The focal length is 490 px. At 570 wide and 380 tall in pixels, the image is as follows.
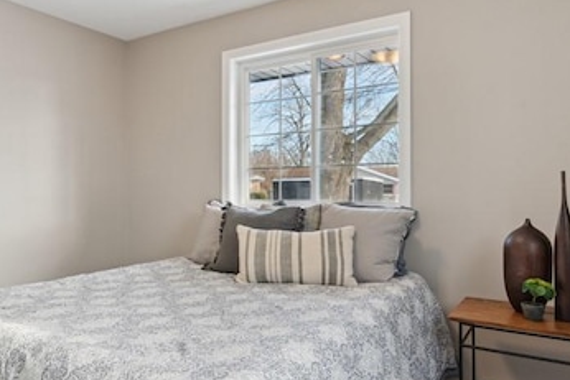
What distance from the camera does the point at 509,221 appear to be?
2.72 m

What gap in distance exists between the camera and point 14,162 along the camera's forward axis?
317 centimetres

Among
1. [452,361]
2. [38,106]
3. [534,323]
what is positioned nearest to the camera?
[534,323]

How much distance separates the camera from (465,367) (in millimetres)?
2850

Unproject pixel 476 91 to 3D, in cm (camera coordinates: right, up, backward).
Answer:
(99, 52, -280)

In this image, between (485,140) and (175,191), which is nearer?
(485,140)

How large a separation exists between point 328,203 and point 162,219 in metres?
1.42

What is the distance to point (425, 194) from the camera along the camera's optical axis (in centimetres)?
293

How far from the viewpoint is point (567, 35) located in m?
2.61

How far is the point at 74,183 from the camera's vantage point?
3.64 meters

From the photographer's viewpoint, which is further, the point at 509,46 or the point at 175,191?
the point at 175,191

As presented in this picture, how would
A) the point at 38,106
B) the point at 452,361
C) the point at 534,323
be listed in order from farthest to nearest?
the point at 38,106, the point at 452,361, the point at 534,323

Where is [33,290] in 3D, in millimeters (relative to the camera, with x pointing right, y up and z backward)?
(-1132, -454, -2080)

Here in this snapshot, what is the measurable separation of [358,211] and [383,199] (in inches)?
17.0

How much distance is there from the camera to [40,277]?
338cm

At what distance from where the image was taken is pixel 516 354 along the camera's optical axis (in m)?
2.47

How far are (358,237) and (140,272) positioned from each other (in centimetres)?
120

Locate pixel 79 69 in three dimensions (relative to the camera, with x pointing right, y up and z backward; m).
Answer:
(-1.61, 0.95, -3.67)

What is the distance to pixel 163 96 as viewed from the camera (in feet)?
12.8

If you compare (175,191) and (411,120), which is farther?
(175,191)

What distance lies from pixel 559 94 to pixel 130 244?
3152 millimetres

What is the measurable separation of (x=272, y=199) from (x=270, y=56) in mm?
1016

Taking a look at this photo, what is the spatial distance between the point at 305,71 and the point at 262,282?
160 centimetres
